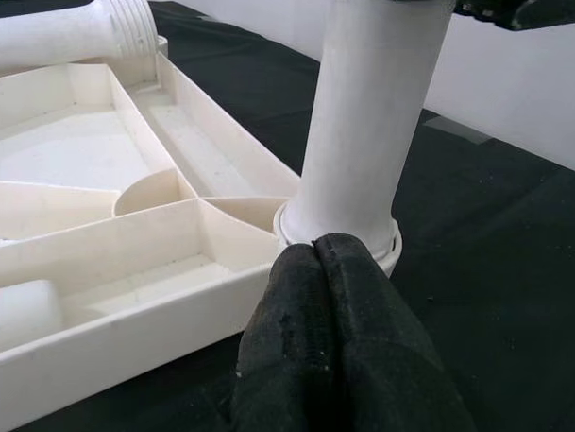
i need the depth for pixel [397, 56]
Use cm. 11.3
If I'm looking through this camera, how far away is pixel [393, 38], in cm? 11.0
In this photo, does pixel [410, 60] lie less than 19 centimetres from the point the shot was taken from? Yes
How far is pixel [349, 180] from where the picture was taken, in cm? 13.6
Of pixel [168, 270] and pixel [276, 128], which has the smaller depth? pixel [168, 270]
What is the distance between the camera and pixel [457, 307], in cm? 19.4
